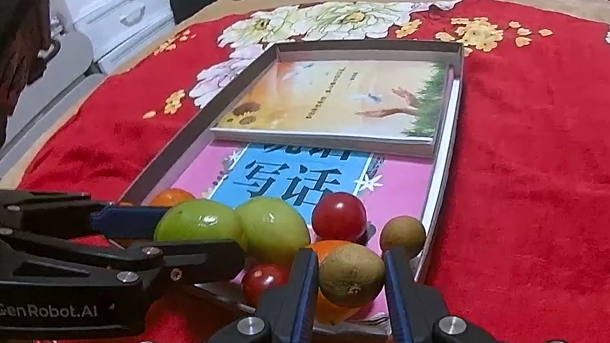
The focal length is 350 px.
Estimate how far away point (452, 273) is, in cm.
18.2
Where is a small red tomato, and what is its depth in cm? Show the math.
Pixel: (339, 217)
Edges: (312, 213), (366, 219)
Span in the image = sqrt((366 - 312)^2 + (219 - 213)^2) = 54 px
Physical span: about 3.1 cm
Depth = focal length * physical span / span in the image = 350 * 3.1 / 54 = 20.1 cm
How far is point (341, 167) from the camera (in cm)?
26.0
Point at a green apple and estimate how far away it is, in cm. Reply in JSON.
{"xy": [275, 230], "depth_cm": 18.2}
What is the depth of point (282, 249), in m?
0.179
